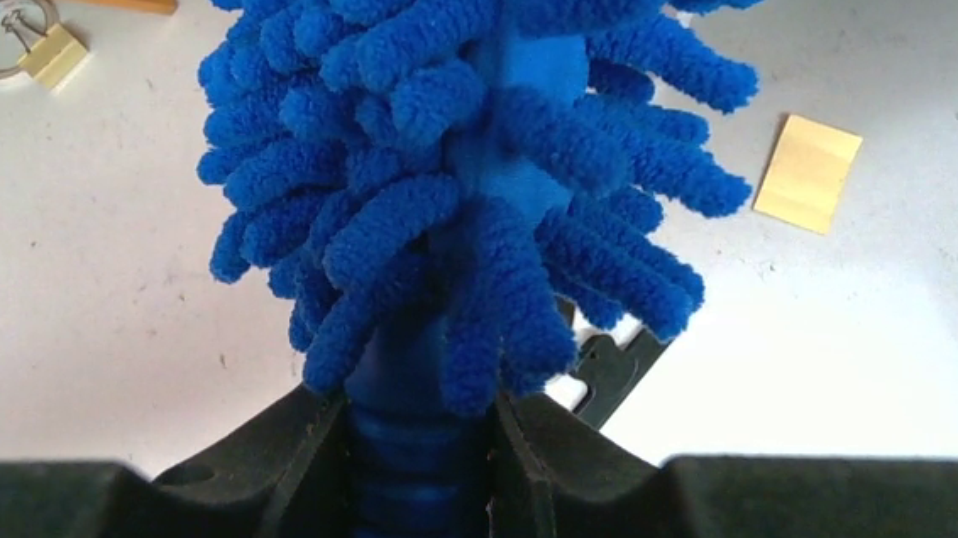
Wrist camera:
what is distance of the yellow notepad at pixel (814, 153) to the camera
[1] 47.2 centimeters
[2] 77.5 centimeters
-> [1]
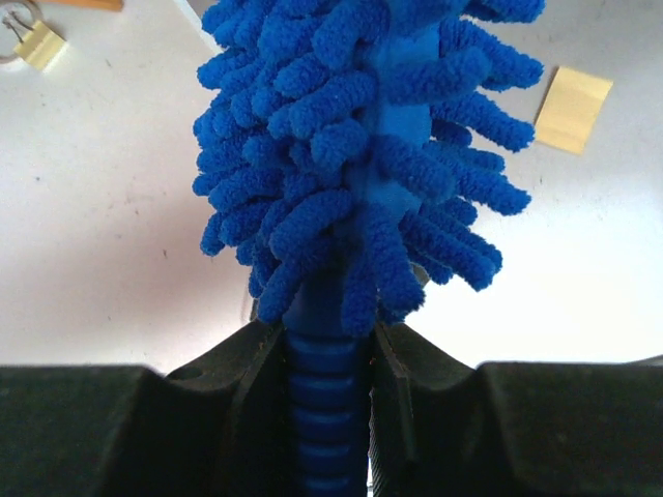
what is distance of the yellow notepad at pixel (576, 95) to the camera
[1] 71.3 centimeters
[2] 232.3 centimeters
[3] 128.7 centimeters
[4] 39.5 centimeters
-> [4]
